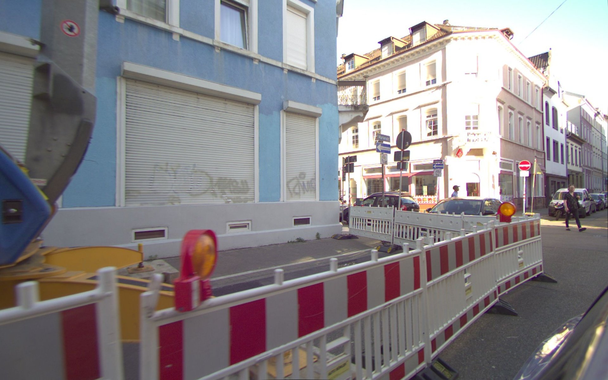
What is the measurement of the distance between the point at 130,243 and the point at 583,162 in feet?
177

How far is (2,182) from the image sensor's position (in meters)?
2.21

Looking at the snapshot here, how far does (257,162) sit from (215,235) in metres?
2.24

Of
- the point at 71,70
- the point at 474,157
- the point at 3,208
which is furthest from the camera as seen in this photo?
the point at 474,157

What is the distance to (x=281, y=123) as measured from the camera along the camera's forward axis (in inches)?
364

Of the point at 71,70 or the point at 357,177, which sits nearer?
the point at 71,70

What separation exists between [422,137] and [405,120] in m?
2.05

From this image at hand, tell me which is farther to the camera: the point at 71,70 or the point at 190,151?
the point at 190,151

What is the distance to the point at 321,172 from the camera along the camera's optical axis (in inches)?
405

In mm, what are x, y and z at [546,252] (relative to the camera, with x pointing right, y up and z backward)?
(6066, -1562, -7726)

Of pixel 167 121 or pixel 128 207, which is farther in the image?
pixel 167 121

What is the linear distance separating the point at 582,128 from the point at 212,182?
179 feet

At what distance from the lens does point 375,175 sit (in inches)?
1009

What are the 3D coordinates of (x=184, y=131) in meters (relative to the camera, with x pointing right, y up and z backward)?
(-2.71, 1.24, -7.39)

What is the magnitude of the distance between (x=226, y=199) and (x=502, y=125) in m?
21.8

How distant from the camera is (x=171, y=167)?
719 cm

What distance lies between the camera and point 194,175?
24.6ft

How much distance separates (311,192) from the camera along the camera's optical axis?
9.95 m

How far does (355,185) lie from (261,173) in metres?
19.7

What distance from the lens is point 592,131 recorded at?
4753 cm

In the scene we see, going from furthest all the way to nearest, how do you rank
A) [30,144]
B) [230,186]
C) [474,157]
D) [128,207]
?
[474,157] → [230,186] → [128,207] → [30,144]

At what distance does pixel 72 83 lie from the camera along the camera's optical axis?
9.37 feet

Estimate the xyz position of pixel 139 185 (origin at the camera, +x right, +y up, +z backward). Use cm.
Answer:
(-343, 2, -675)
